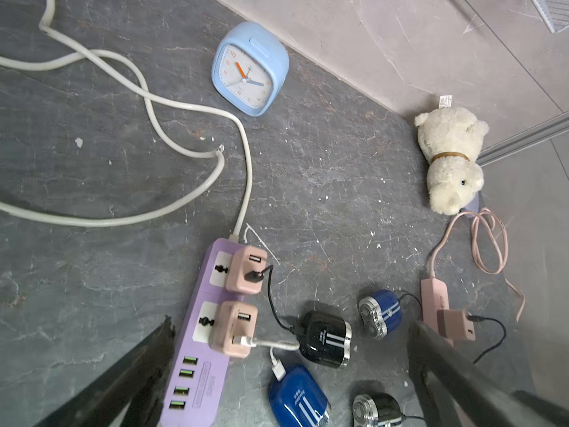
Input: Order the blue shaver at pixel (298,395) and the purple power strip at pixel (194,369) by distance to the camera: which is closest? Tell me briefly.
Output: Closer: the purple power strip
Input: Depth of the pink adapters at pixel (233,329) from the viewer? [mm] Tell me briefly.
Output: Roughly 209 mm.
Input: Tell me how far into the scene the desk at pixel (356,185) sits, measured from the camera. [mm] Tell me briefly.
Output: Roughly 456 mm.
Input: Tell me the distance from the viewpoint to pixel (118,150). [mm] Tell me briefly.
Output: Its depth is about 273 mm.
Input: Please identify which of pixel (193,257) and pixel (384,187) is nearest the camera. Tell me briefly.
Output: Pixel (193,257), it seems.
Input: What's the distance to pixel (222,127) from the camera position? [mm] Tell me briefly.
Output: It's about 347 mm away.
